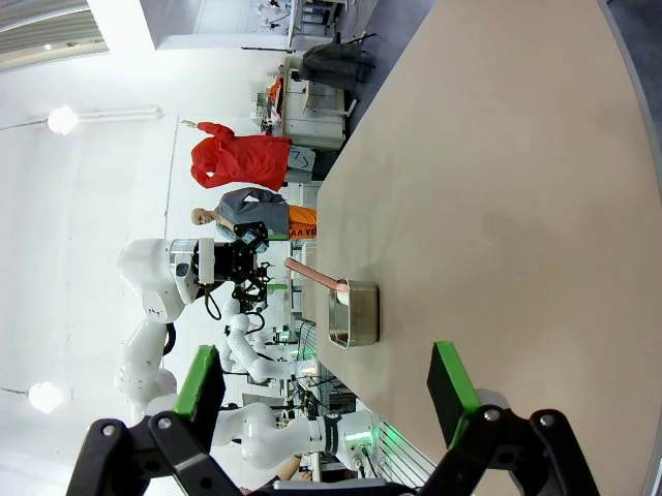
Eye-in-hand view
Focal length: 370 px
1. Can you measure the point at (576, 171) to the point at (304, 376)? [m]
Approximately 2.07 m.
2. Next, the distance between the point at (343, 96) and the point at (205, 48). [m]
Approximately 1.68 m.
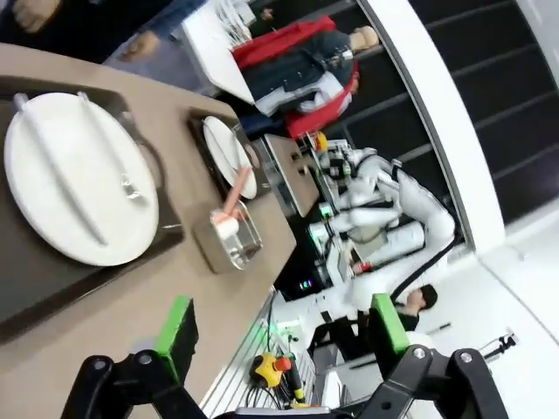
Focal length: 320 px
3. Can you measure the point at (257, 114) to the point at (518, 47)? [m]
Approximately 4.39 m.
4. Next, the distance between the point at (303, 226) and the point at (268, 16). [m]
Approximately 3.91 m.
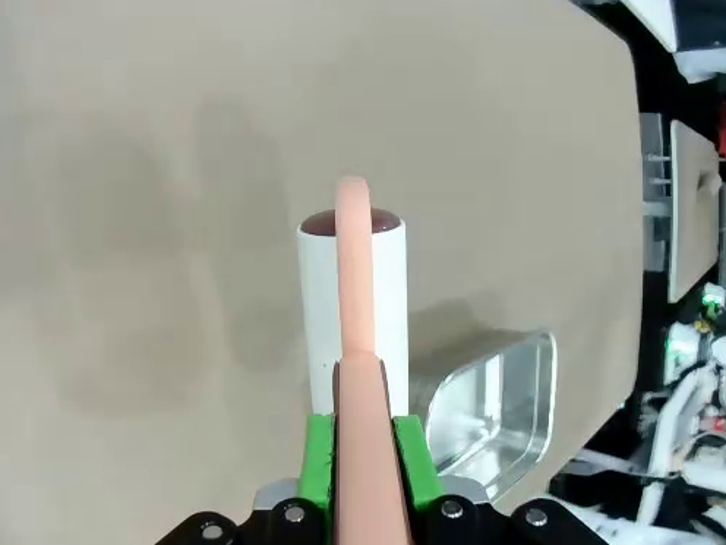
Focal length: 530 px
5. Can you measure the point at (214, 541) to the point at (150, 261)? [m]
Approximately 0.17 m.
6. Next, the distance between the point at (173, 47) and the point at (545, 481). [m]
Approximately 0.60 m.
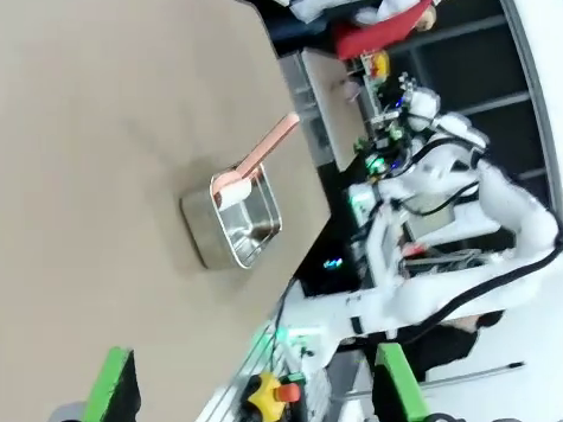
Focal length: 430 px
7. Can you measure the point at (224, 53) to the point at (90, 273)? [m]
Approximately 0.55 m.
8. Next, the distance between the point at (486, 345) and the point at (487, 395). [m]
Approximately 0.63 m.
